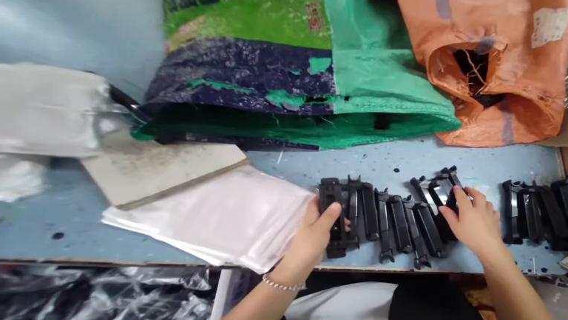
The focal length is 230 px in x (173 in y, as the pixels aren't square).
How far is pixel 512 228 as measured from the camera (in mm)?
297

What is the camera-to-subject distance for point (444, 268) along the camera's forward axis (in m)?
0.305

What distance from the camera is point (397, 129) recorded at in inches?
18.16

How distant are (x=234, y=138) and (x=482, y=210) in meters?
0.443

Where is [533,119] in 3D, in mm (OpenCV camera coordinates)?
(560, -152, 410)

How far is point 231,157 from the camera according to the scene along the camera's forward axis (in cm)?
47.1

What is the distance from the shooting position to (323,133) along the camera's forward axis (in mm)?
485

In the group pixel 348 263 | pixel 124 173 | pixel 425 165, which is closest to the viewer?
pixel 348 263

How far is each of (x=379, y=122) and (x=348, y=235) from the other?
0.996 feet

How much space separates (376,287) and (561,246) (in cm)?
37.9

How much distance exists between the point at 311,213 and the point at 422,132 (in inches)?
12.43

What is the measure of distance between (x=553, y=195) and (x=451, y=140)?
0.819 feet

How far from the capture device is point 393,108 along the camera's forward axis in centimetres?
38.0

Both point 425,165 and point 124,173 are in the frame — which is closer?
point 425,165

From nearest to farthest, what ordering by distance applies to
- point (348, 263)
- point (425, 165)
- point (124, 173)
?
point (348, 263)
point (425, 165)
point (124, 173)

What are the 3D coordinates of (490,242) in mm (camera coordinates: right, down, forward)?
(281, 151, 239)

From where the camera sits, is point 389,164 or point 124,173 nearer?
point 389,164

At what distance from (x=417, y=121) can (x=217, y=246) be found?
0.476 metres

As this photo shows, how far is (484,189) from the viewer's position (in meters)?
0.359

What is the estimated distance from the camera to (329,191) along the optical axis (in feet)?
1.174

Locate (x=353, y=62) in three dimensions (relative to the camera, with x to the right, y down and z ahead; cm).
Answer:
(10.3, -19.2, 37.9)

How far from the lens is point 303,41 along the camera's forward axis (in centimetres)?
48.6
